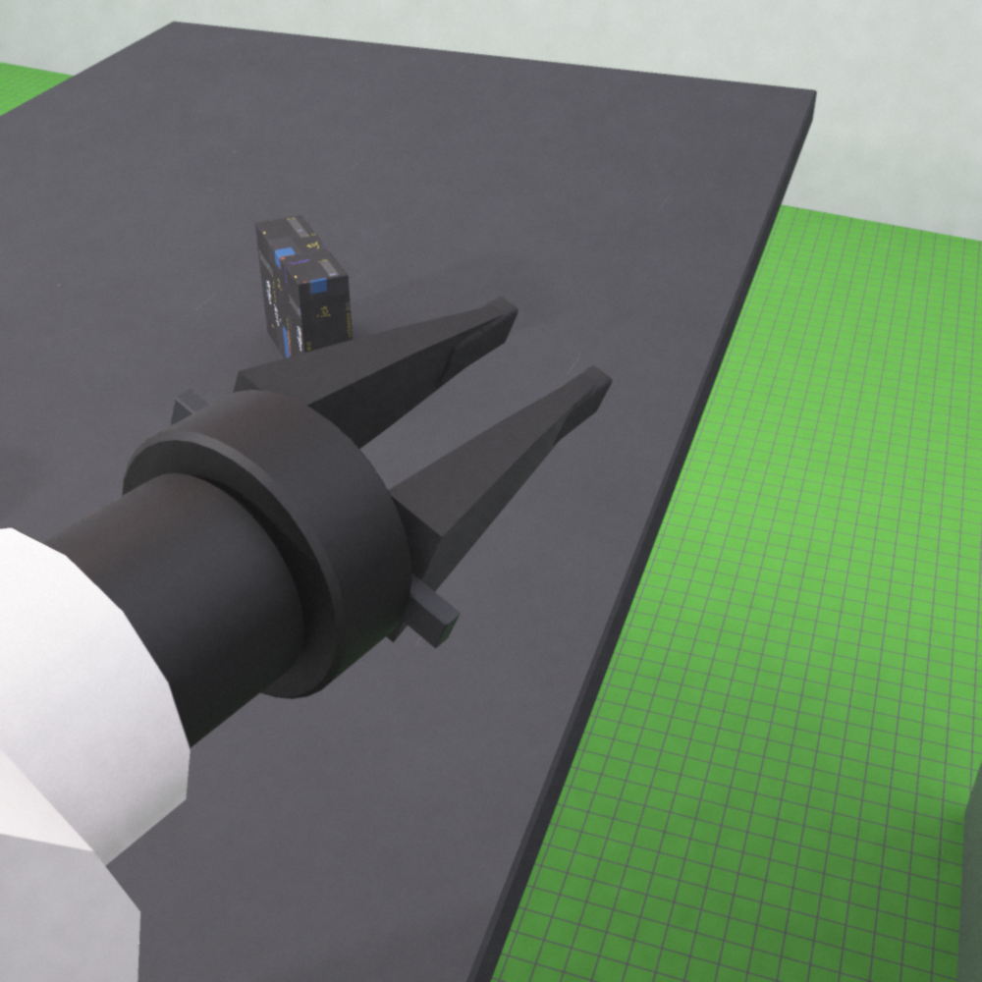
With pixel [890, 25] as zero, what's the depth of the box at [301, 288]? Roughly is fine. About -7 feet.
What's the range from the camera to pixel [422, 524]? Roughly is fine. About 1 foot.
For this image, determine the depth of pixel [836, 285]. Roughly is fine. About 9 feet.
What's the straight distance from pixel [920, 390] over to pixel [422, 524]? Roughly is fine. About 7 feet.
